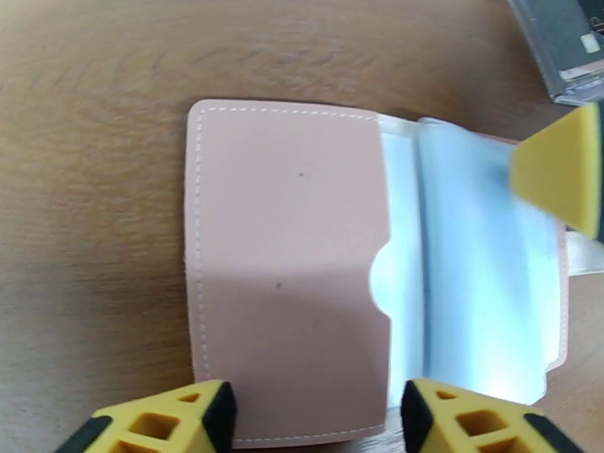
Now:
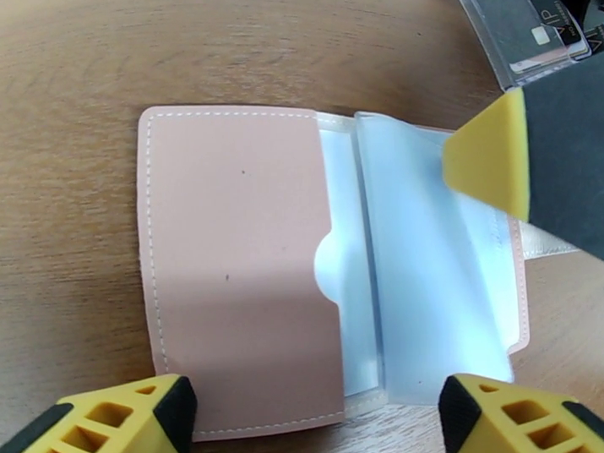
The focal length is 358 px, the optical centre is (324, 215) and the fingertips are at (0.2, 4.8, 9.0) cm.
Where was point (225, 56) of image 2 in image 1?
[271, 54]
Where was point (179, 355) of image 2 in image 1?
[222, 361]
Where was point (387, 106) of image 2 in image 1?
[440, 112]
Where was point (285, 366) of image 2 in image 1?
[331, 377]
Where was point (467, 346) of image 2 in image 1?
[510, 363]
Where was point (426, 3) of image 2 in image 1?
[475, 3]
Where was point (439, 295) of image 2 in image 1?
[489, 312]
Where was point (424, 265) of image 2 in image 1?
[476, 282]
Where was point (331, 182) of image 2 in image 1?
[392, 189]
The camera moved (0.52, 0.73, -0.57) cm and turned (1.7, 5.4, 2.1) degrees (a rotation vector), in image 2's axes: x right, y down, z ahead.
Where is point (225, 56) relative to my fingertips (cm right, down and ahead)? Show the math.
In image 1: (271, 54)
Lens distortion: too large to triangulate
Estimated depth ~ 11.3 cm
Right of the camera ~ -3.5 cm
Down from the camera ~ -5.6 cm
From the fingertips = (right, down, depth) - fingertips = (-3.5, -5.6, 11.3) - (0.2, 4.8, 9.0) = (-3.7, -10.4, 2.3) cm
Between the fingers? no
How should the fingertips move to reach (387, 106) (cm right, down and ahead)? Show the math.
In image 1: (440, 112)
Lens distortion: too large to triangulate
Estimated depth ~ 13.4 cm
Right of the camera ~ 2.5 cm
Down from the camera ~ -4.2 cm
From the fingertips = (right, down, depth) - fingertips = (2.5, -4.2, 13.4) - (0.2, 4.8, 9.0) = (2.3, -9.0, 4.4) cm
Between the fingers? no
